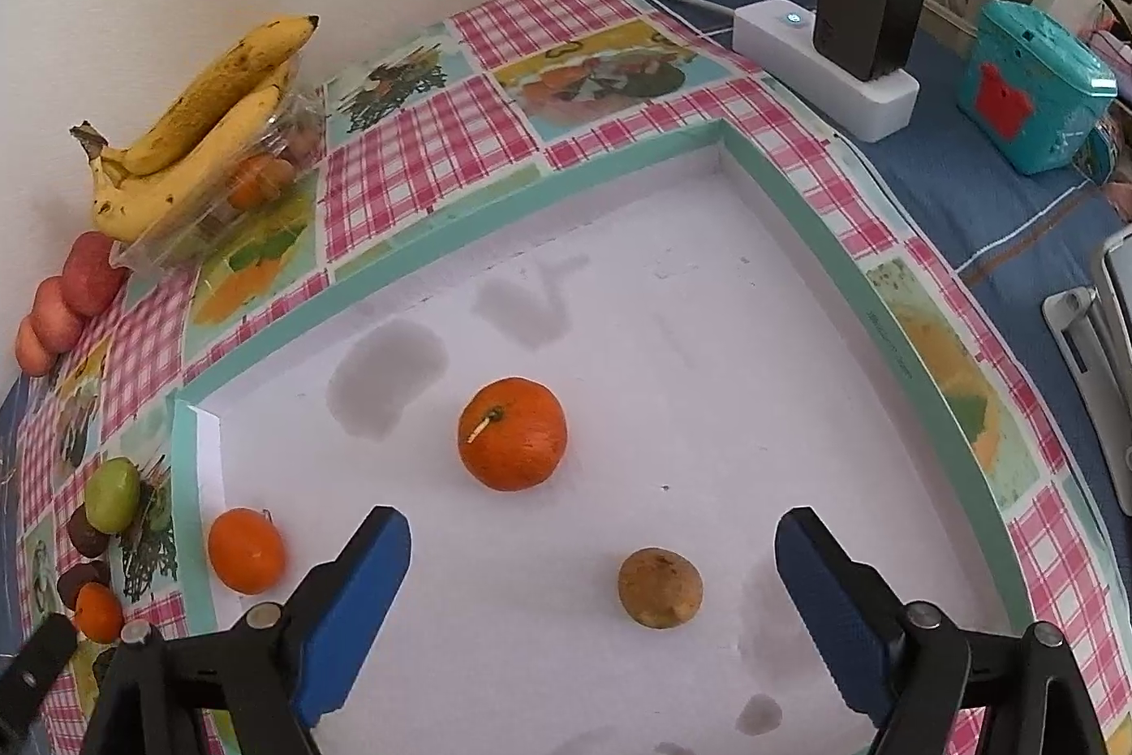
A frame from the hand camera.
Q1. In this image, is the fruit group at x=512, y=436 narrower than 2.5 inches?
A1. yes

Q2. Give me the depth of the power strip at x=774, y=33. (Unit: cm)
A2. roughly 20.3 centimetres

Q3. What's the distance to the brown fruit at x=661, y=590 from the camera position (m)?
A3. roughly 0.122 metres

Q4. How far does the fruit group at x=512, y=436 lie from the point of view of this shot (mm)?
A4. roughly 138 millimetres

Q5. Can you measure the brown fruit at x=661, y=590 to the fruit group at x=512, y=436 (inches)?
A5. roughly 2.3 inches

